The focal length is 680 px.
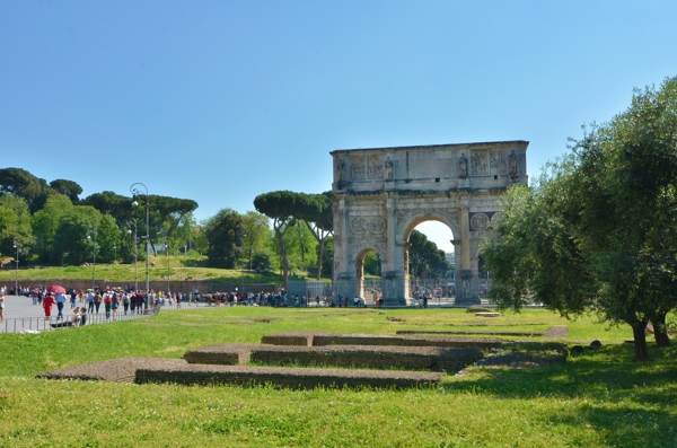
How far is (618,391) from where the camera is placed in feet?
34.3

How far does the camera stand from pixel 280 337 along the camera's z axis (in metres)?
17.8

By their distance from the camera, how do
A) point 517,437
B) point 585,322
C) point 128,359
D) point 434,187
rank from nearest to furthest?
1. point 517,437
2. point 128,359
3. point 585,322
4. point 434,187

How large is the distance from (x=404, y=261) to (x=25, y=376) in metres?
38.5

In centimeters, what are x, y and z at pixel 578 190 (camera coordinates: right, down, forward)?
(500, -71, 1408)

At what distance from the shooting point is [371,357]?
1410 cm

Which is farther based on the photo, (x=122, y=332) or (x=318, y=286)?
(x=318, y=286)

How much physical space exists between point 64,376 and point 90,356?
4.91 m

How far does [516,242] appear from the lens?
59.0 feet

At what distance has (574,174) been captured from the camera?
14352mm

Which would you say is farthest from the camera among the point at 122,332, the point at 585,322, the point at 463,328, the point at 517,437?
the point at 585,322

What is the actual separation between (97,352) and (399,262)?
34627 millimetres

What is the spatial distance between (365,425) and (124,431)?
2.73 m

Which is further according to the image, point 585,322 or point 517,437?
point 585,322

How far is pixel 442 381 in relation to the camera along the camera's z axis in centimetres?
1107

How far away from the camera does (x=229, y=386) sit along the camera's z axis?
10.8m

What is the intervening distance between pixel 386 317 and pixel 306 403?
24187mm

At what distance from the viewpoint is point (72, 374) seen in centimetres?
1098

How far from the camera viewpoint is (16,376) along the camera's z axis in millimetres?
12406

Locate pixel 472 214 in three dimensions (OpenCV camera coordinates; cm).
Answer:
(957, -65, 4834)

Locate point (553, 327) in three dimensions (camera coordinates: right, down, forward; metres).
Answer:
(7.56, 3.65, 23.77)

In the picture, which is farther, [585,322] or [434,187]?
[434,187]

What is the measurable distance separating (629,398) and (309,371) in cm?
482
